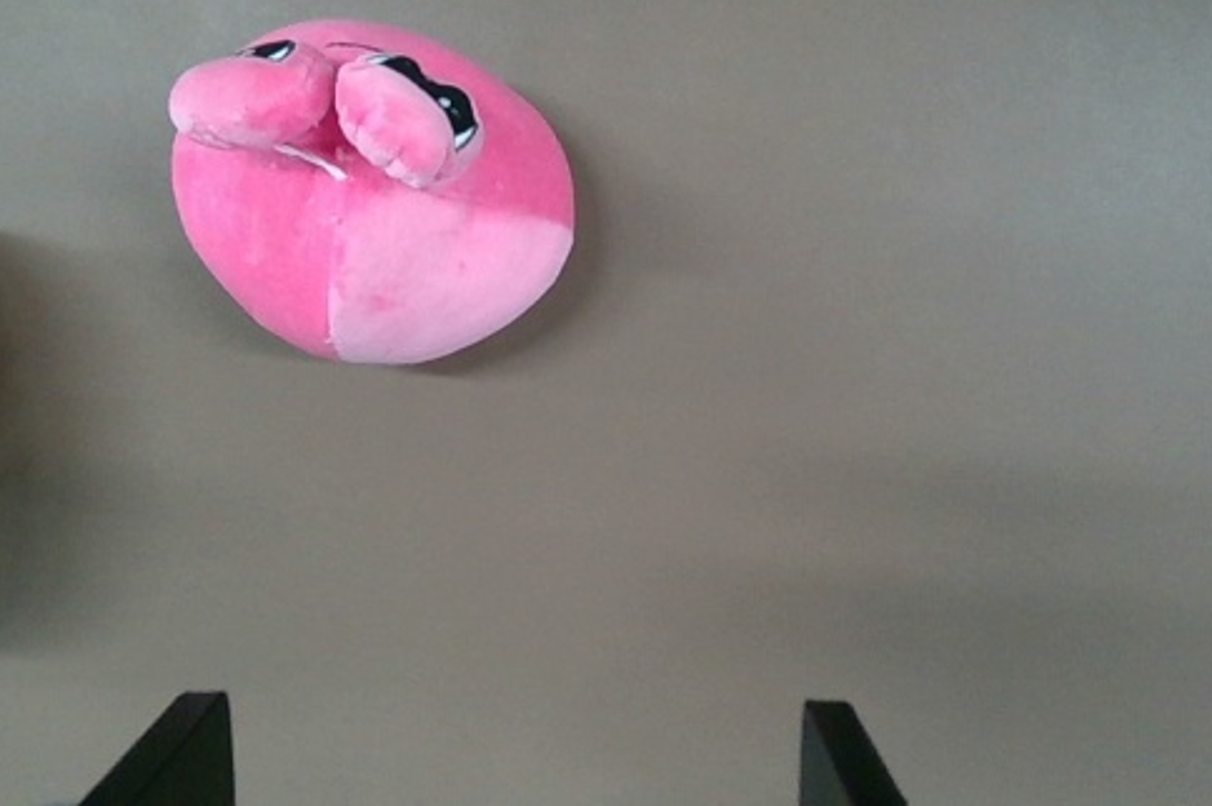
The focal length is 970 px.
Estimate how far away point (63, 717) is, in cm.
58.8
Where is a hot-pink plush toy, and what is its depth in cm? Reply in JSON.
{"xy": [371, 188], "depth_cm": 40.0}
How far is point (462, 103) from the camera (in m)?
0.374
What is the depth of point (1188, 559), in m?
0.553
